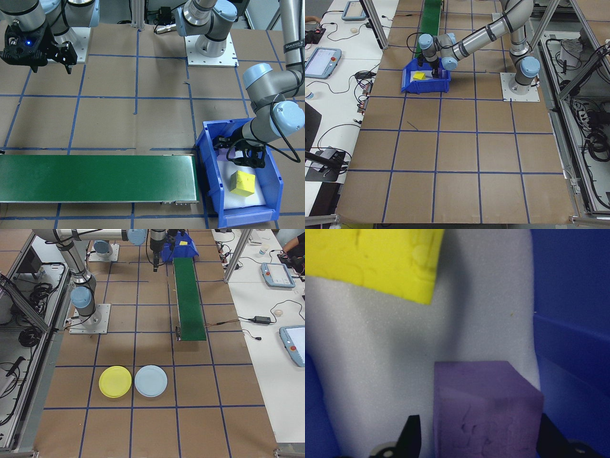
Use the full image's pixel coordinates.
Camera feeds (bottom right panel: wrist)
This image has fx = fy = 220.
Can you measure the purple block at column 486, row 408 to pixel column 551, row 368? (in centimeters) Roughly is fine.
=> About 7 cm apart.
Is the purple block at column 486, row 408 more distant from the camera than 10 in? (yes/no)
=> no
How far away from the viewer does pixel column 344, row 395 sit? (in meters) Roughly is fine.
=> It's 0.17 m away.
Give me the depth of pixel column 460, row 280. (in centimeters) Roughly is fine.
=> The camera is 16 cm from pixel column 460, row 280.
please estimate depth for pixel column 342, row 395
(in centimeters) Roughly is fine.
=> 17 cm, roughly.
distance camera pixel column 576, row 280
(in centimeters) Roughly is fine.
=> Estimated at 12 cm.
